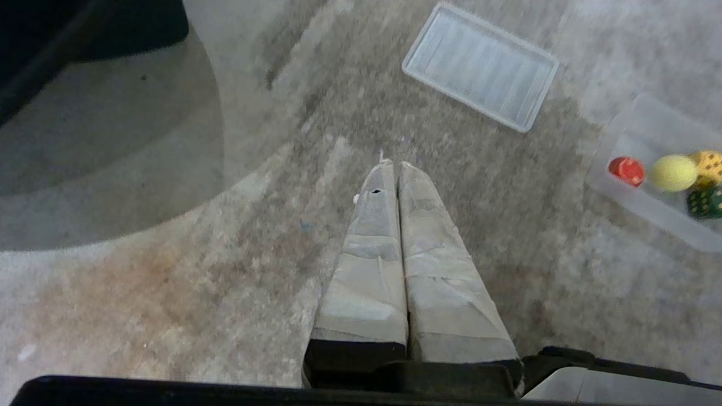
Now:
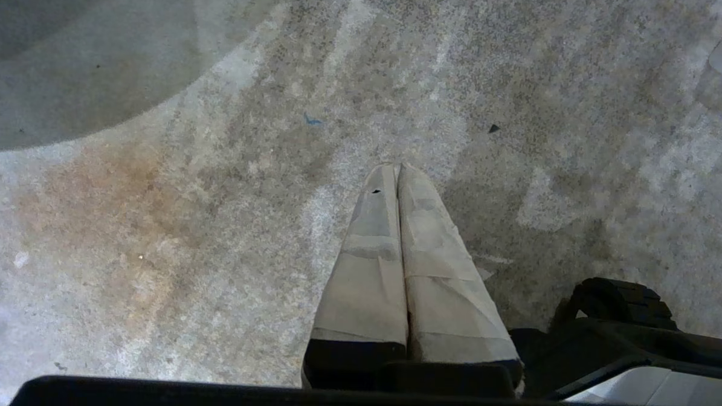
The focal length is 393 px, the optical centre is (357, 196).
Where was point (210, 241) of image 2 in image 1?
[211, 329]
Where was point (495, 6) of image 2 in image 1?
[435, 147]
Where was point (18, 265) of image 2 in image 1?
[21, 358]
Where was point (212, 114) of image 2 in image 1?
[227, 220]
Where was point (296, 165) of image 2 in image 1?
[291, 260]
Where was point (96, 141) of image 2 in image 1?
[128, 241]
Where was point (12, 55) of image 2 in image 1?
[77, 177]
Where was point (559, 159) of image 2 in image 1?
[497, 252]
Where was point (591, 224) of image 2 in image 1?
[533, 305]
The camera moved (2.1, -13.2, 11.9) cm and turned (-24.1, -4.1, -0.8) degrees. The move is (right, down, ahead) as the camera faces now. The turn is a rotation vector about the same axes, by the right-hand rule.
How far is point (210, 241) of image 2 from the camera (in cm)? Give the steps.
Match in image 1: (211, 329)
Lens distortion: small
Without the rotation = (211, 329) rotated by (24.1, 4.1, 0.8) degrees = (248, 156)
Parallax in y = 156 - 241 = -85 px
Pixels from centre = 156 - 196 = -40 px
Depth = (focal length · move down - pixels from centre · move ahead) / parallax = (393 · (-13.2) - (-40) · 11.9) / (-85) = (-5187.6 - (-476)) / (-85) = -4711.6 / (-85) = 55.4 cm
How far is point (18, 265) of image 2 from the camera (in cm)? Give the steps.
Match in image 1: (21, 358)
Lens distortion: small
Without the rotation = (21, 358) rotated by (24.1, 4.1, 0.8) degrees = (87, 177)
Parallax in y = 177 - 265 = -88 px
Pixels from centre = 177 - 196 = -19 px
Depth = (focal length · move down - pixels from centre · move ahead) / parallax = (393 · (-13.2) - (-19) · 11.9) / (-88) = (-5187.6 - (-226.1)) / (-88) = -4961.5 / (-88) = 56.4 cm
